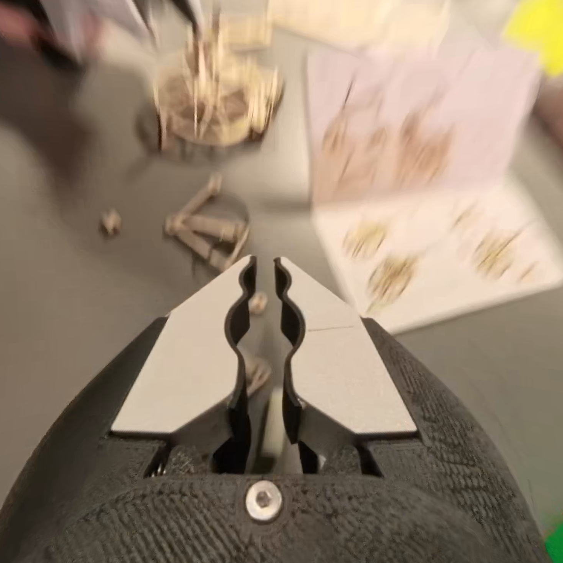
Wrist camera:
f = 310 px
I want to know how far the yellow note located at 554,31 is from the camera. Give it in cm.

34.4

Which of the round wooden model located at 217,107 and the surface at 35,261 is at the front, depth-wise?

surface at 35,261

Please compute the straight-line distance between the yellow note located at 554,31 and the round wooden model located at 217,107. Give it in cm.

38.5

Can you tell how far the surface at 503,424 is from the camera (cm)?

17.4

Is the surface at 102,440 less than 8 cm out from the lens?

yes

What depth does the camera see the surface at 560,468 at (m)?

0.171

